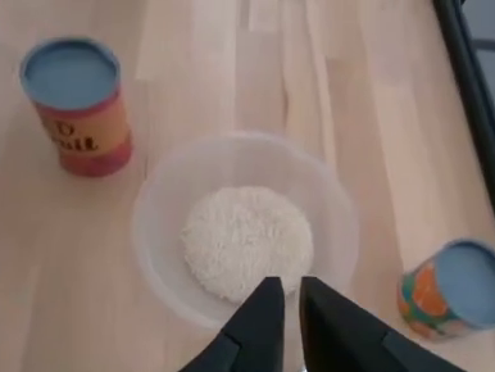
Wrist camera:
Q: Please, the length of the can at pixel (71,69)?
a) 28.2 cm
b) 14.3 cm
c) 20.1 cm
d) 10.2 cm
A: d) 10.2 cm
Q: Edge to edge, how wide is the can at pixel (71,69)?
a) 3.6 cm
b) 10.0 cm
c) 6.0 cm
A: c) 6.0 cm
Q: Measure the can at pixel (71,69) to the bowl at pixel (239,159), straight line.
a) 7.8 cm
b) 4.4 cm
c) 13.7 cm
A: c) 13.7 cm
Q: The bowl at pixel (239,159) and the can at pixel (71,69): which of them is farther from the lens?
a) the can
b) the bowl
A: b) the bowl
